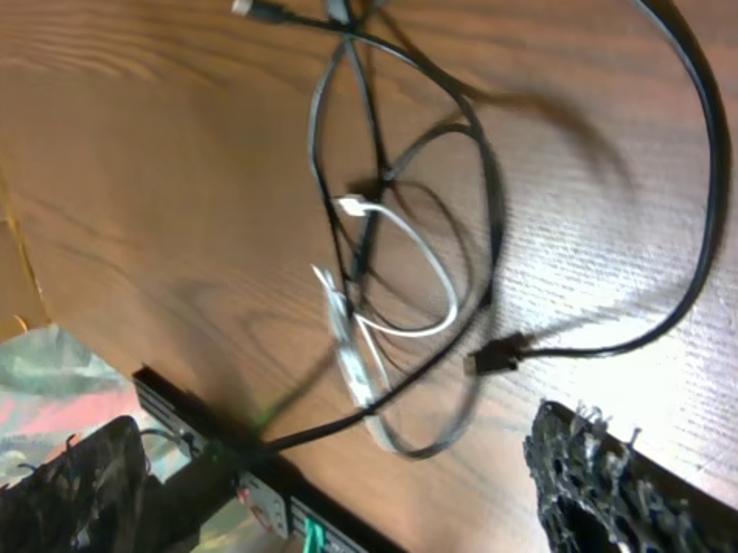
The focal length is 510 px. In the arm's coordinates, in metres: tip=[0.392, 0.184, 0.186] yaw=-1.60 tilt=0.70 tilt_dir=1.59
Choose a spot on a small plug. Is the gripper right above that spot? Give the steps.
Small plug: pixel (494, 359)
Where the gripper would land: (604, 202)
Error right in the image ≈ -0.038 m
Error up in the image ≈ -0.108 m
Image right, in the arm's axes = (cos(yaw), sin(yaw)) = (cos(-1.60), sin(-1.60)) = (-0.029, -1.000)
Image up, in the arm's axes = (-sin(yaw), cos(yaw)) = (1.000, -0.029)
Move = error right × image right + error up × image up = -0.038 × (-0.029, -1.000) + (-0.108) × (1.000, -0.029) = (-0.107, 0.041) m
Goal = tip + move = (0.392, 0.184) + (-0.107, 0.041) = (0.285, 0.225) m
Length of the move = √((-0.107)² + 0.041²) = 0.115 m
Lined up (within 0.02 m)? 0.115 ≥ 0.02, so no
